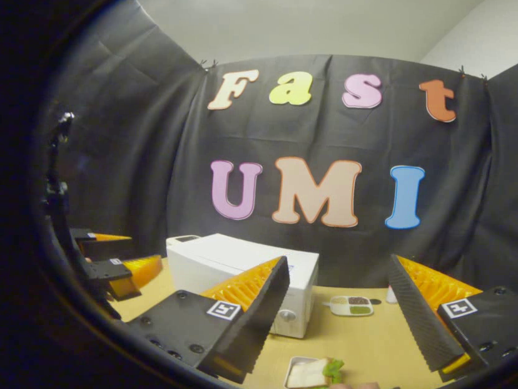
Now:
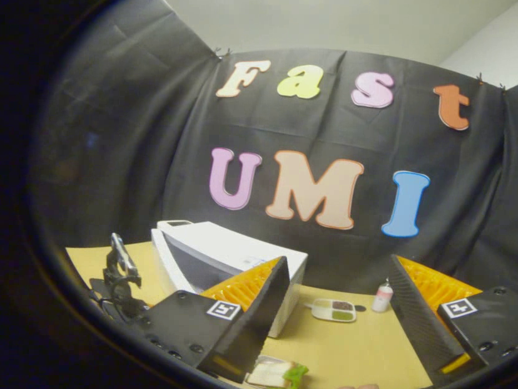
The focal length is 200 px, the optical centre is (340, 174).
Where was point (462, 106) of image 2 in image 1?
[447, 99]
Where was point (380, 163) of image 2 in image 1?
[376, 160]
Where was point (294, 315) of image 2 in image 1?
[315, 314]
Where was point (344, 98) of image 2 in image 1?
[335, 102]
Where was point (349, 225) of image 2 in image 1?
[354, 222]
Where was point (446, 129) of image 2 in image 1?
[435, 123]
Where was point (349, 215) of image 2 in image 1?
[352, 213]
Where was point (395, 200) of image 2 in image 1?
[395, 194]
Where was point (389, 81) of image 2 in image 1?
[376, 81]
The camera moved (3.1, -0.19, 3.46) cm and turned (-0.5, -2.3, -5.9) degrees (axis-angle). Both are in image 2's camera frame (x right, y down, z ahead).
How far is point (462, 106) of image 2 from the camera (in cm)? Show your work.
Match in image 1: (447, 99)
Lens distortion: too large to triangulate
Depth ≈ 80.1 cm
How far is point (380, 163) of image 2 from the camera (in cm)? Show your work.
Match in image 1: (376, 160)
Lens distortion: small
Corrected for the turn = (376, 160) rotated by (0.5, 2.3, 5.9) degrees = (386, 162)
Disparity in x = 386 − 380 = 6 px, too small to triangulate
Depth ≈ 78.1 cm
